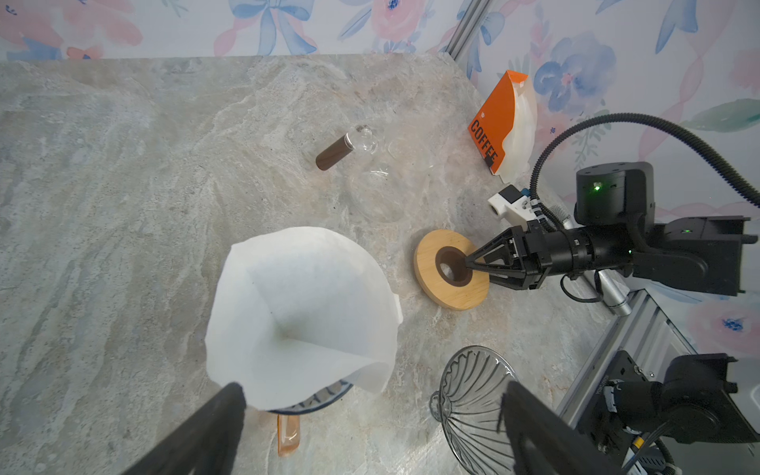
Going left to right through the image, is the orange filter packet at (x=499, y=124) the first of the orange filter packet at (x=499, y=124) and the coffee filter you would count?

no

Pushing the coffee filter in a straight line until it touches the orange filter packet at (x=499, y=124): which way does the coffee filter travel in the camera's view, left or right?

right

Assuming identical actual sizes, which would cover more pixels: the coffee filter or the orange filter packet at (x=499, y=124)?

the coffee filter

